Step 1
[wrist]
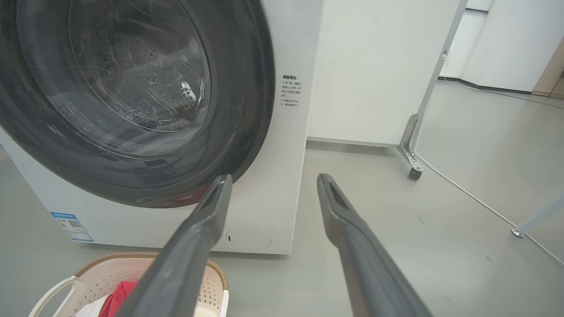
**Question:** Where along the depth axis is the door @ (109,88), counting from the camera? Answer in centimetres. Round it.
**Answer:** The door @ (109,88) sits 39 centimeters from the camera.

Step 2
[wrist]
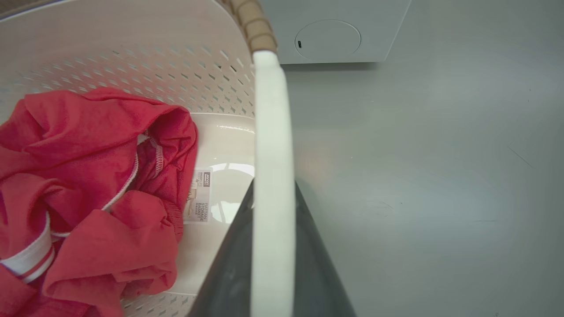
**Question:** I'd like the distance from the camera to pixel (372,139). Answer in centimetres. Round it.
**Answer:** From where the picture was taken, pixel (372,139) is about 21 centimeters away.

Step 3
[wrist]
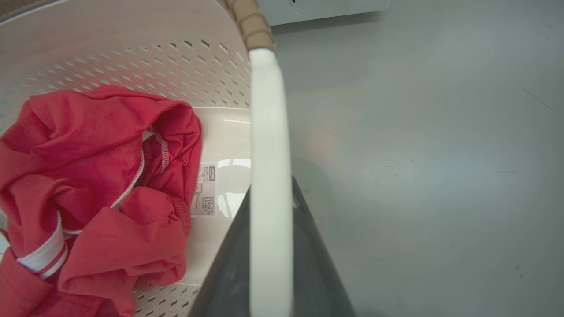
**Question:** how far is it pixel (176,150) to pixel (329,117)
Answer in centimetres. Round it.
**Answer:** The distance of pixel (176,150) from pixel (329,117) is about 18 centimeters.

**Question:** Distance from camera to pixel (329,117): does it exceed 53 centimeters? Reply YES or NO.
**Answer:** NO

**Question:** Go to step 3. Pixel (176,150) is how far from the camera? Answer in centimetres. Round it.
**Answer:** The range from the camera to pixel (176,150) is 24 centimeters.

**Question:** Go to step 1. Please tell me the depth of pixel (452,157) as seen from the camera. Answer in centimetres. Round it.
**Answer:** The distance from the camera to pixel (452,157) is 115 centimeters.

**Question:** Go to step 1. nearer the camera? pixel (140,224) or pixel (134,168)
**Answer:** Of pixel (140,224) and pixel (134,168), the camera is closer to pixel (134,168).

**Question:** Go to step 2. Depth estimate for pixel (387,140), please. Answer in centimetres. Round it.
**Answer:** Measured from the camera, pixel (387,140) is 21 centimeters away.

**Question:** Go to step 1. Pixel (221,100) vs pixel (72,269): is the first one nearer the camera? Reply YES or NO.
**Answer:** YES

